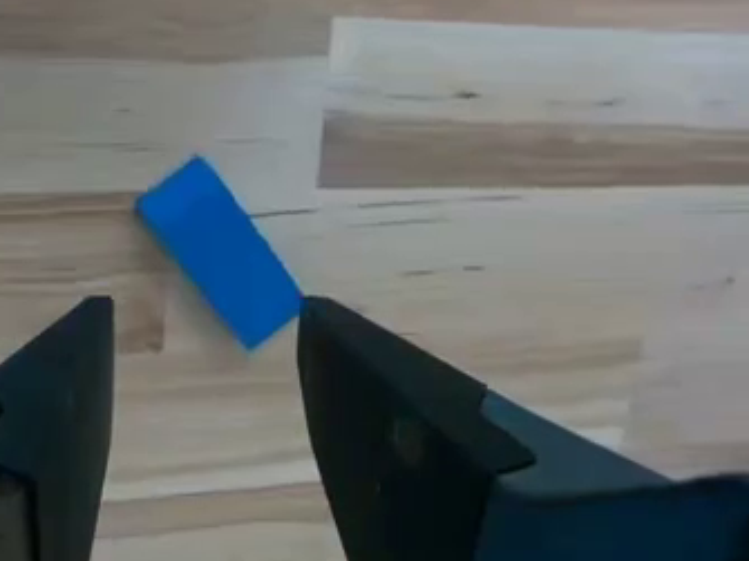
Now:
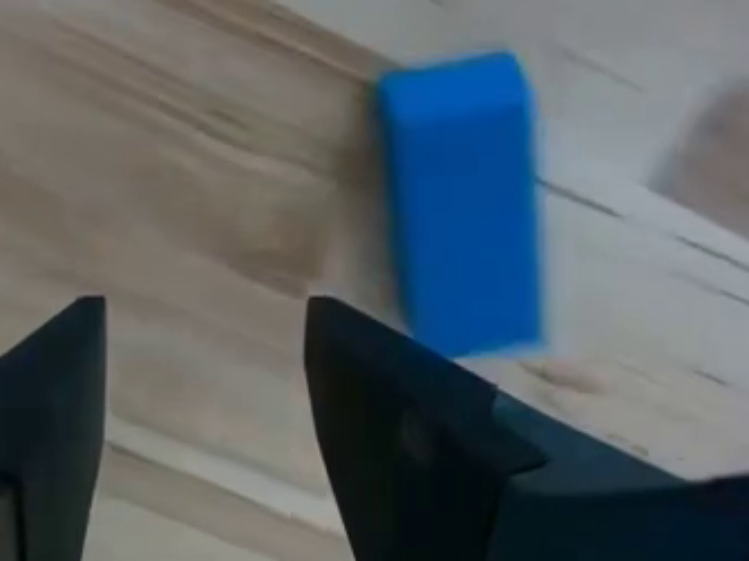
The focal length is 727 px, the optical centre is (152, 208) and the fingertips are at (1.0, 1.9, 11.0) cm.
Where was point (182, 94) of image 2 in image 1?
[22, 268]
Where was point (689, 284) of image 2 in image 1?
[376, 228]
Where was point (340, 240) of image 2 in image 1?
[167, 302]
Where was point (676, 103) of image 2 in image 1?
[308, 138]
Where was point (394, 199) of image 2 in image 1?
[182, 265]
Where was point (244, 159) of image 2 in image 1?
[84, 286]
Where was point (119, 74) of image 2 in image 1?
out of view
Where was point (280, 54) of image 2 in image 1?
[70, 218]
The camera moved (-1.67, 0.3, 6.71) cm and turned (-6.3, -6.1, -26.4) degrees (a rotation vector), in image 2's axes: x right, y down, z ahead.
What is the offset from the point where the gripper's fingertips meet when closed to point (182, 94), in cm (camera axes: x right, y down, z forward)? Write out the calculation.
Same point in image 1: (22, 268)
Lens distortion: small
Without the rotation = (22, 268) rotated by (6.3, 6.1, 26.4) degrees = (103, 145)
Parallax in x = 103 - 182 = -79 px
Pixels from centre = 103 - 152 = -49 px
Depth = (focal length * move right - pixels from centre * move ahead) / parallax = (727 * (-1.67) - (-49) * 6.71) / (-79) = (-1214.09 - (-328.79)) / (-79) = -885.3 / (-79) = 11.2 cm
Right of the camera = (x - centre x) * depth / focal length = (182 - 152) * 11.2 / 727 = 0.5 cm
Down from the camera = (y - centre y) * depth / focal length = (94 - 208) * 11.2 / 727 = -1.8 cm
Offset = (right, down, depth) - fingertips = (0.5, -1.8, 11.2) - (1.0, 1.9, 11.0) = (-0.5, -3.7, 0.2) cm
Would the fingertips close on that exact spot? no
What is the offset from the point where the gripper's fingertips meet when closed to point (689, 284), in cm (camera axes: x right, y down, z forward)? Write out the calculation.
Same point in image 1: (376, 228)
Lens distortion: small
Without the rotation = (376, 228) rotated by (6.3, 6.1, 26.4) degrees = (444, 269)
Parallax in x = 444 - 689 = -245 px
Pixels from centre = 444 - 152 = 292 px
Depth = (focal length * move right - pixels from centre * move ahead) / parallax = (727 * (-1.67) - 292 * 6.71) / (-245) = (-1214.09 - 1959.32) / (-245) = -3173.41 / (-245) = 13.0 cm
Right of the camera ≈ 9.8 cm
Down from the camera ≈ 1.4 cm
Offset = (right, down, depth) - fingertips = (9.8, 1.4, 13.0) - (1.0, 1.9, 11.0) = (8.8, -0.5, 2.0) cm
Would the fingertips close on that exact spot? no
